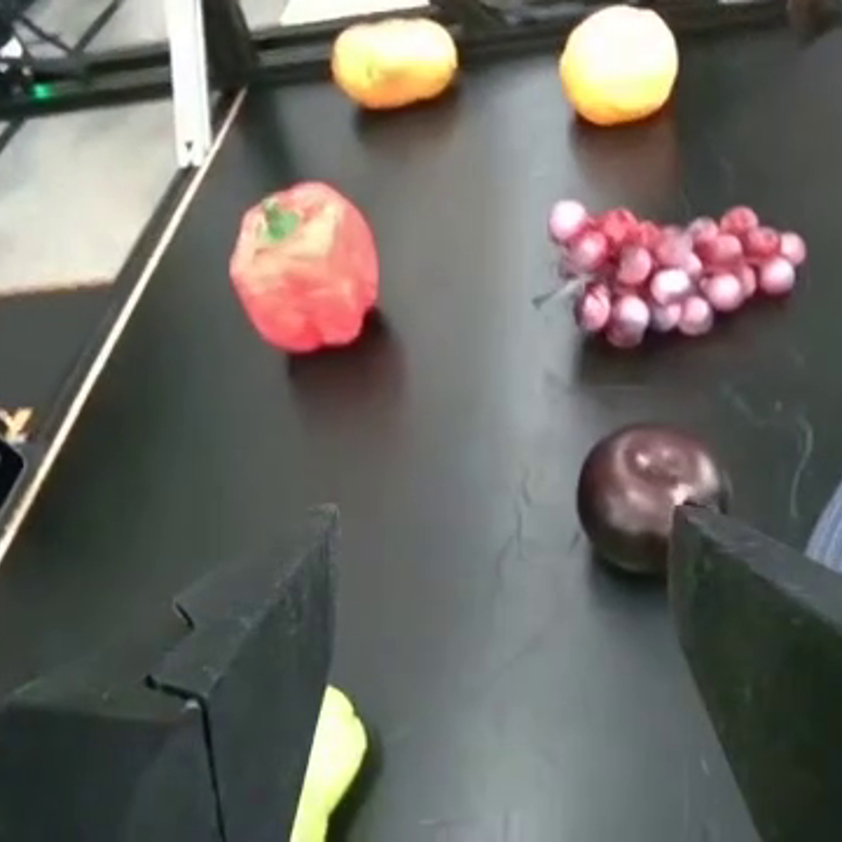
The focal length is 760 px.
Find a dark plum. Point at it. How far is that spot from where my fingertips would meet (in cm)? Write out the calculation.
Where the fingertips would meet: pixel (522, 544), depth: about 10.9 cm
Dark plum: pixel (646, 497), depth: about 28.1 cm
Ahead = object depth - fingertip depth = 28.1 - 10.9 = 17.2 cm
Right of the fingertips: about 6.3 cm
Down from the fingertips: about 1.2 cm
Distance = sqrt(ahead^2 + right^2 + down^2) = sqrt(17.2^2 + 6.3^2 + 1.2^2) = 18.4 cm
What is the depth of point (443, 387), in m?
0.397
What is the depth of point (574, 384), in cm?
38.1
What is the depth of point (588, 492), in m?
0.296
